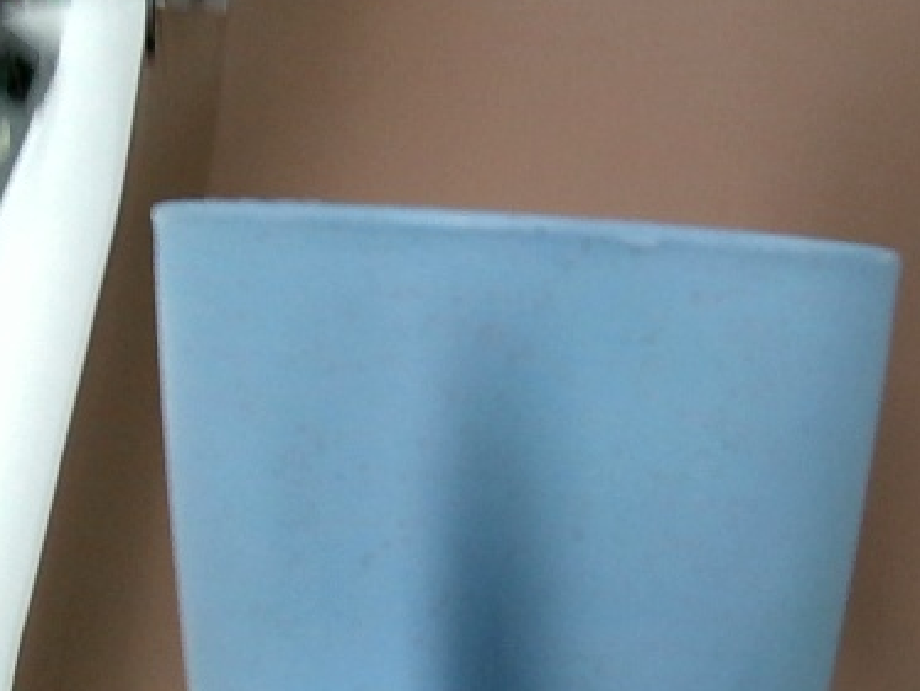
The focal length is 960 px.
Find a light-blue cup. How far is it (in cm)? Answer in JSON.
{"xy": [517, 475], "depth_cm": 7.0}
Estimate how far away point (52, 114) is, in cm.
56.5
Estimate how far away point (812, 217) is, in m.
0.512
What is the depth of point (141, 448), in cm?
53.9
